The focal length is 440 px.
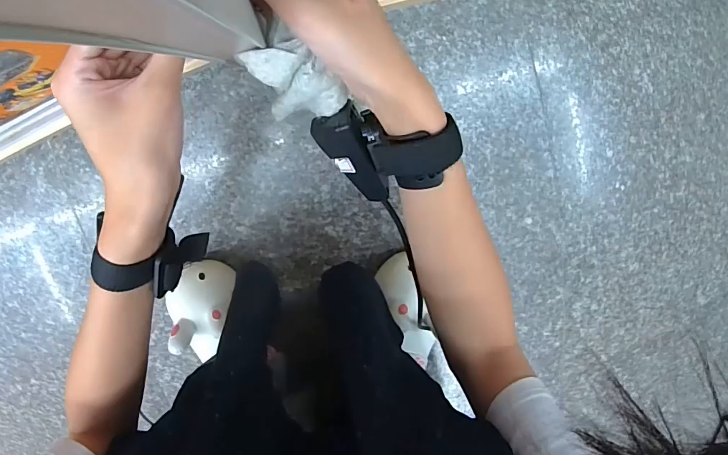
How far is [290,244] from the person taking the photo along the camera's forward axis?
0.524 m

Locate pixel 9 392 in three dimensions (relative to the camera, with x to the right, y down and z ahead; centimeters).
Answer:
(-61.4, 31.2, 55.4)

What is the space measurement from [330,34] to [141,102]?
0.100 meters

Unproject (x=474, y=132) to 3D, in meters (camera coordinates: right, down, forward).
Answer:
(0.133, -0.109, 0.499)

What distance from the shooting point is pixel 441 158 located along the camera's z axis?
0.248m

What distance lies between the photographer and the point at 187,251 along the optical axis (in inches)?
10.46

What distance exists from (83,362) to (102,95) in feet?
0.607

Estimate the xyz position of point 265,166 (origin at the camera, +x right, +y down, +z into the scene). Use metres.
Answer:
(-0.113, -0.070, 0.495)

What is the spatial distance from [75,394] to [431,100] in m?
0.312

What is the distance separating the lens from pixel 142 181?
0.196m

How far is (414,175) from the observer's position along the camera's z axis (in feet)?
0.834

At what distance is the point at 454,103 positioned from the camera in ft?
1.601

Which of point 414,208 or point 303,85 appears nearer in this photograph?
point 303,85

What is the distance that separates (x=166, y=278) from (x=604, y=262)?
58.7 centimetres

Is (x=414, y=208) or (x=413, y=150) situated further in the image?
(x=414, y=208)

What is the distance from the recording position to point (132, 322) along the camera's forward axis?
0.247 m

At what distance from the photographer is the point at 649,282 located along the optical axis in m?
0.613

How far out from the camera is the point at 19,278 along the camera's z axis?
19.56 inches

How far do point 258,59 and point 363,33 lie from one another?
65mm

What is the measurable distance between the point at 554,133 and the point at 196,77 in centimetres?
43.9

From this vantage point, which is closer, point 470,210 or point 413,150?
point 413,150
